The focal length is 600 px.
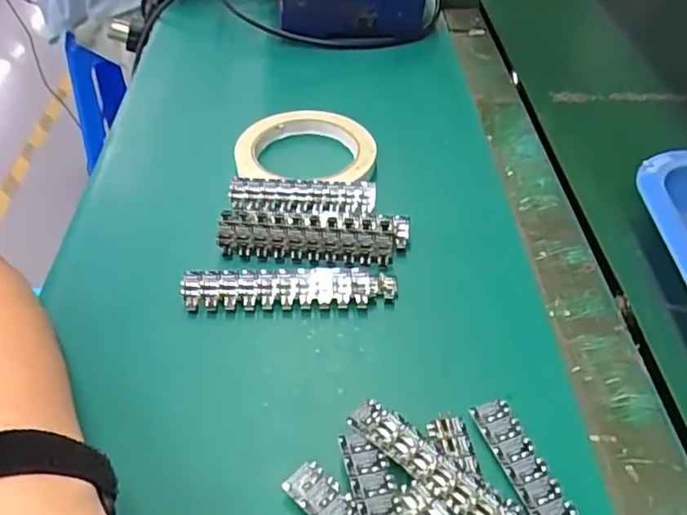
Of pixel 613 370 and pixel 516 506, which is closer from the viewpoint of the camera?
pixel 516 506

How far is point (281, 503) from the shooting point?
0.901 ft

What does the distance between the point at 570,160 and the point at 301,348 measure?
26.5 centimetres

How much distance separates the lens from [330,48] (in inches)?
23.67

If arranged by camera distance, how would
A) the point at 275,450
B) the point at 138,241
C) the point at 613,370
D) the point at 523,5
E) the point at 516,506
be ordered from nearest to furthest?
the point at 516,506, the point at 275,450, the point at 613,370, the point at 523,5, the point at 138,241

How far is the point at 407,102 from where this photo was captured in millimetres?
531

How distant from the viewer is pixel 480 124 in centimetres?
50.0

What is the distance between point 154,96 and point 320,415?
0.544 m

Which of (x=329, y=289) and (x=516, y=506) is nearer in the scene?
(x=516, y=506)

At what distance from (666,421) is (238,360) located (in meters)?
0.225

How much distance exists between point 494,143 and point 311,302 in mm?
228

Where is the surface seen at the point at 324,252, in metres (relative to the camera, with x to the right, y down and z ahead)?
(-0.012, -0.003, 0.378)

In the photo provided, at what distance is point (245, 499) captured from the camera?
27.7 cm

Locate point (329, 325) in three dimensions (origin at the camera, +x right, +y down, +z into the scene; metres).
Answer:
(-0.008, 0.039, 0.350)

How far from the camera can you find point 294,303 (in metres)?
0.355

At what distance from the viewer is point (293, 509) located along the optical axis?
10.66 inches

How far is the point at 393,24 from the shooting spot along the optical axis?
23.67 inches

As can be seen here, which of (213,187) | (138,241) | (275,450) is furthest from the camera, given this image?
(138,241)

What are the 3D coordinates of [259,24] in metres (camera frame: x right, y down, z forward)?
(-0.082, -0.228, 0.589)

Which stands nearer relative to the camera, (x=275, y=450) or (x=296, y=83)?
(x=275, y=450)

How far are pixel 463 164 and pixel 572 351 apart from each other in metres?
0.192

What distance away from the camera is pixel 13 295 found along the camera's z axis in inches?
11.53

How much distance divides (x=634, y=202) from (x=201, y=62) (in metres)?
0.446
